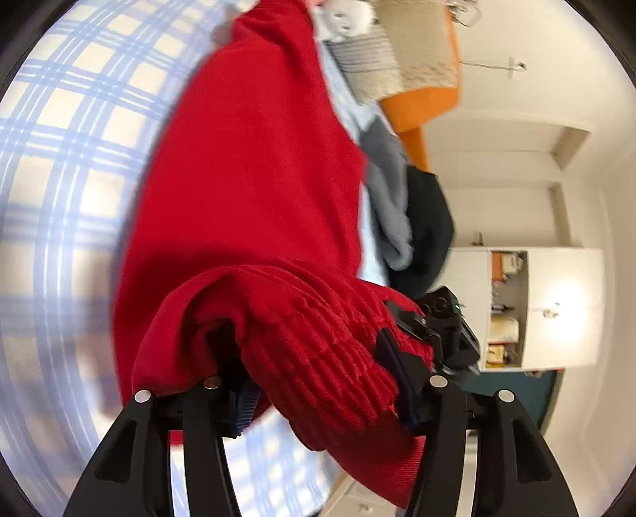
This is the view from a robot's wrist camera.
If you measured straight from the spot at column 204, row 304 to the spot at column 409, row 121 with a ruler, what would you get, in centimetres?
Roughly 110.6 cm.
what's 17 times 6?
It's 102.
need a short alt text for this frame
Black robot grippers hold a red knit garment over a checked bed.
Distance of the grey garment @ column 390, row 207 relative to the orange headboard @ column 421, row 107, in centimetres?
About 63.3 cm, straight-line.
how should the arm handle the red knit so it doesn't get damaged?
Grip gently, avoid stretching or snagging it.
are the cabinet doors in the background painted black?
No, they're white.
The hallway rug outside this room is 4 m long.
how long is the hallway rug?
The hallway rug is 4 m long.
